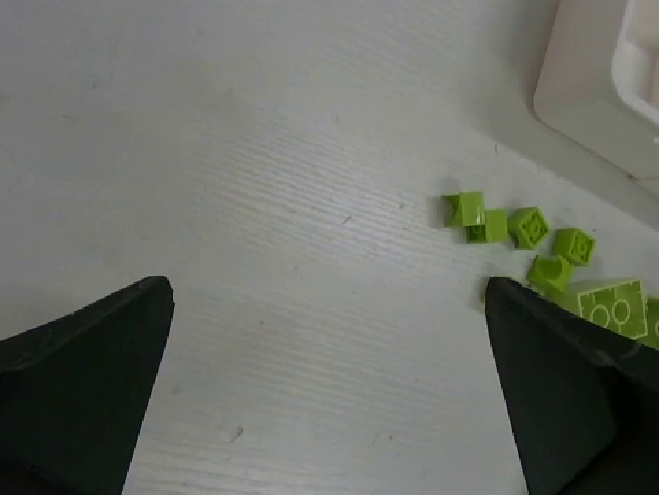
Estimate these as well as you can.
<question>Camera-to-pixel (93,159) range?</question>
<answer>20 cm</answer>
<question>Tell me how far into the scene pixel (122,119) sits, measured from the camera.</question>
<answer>21 cm</answer>
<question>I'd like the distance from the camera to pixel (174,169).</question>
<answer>21 cm</answer>
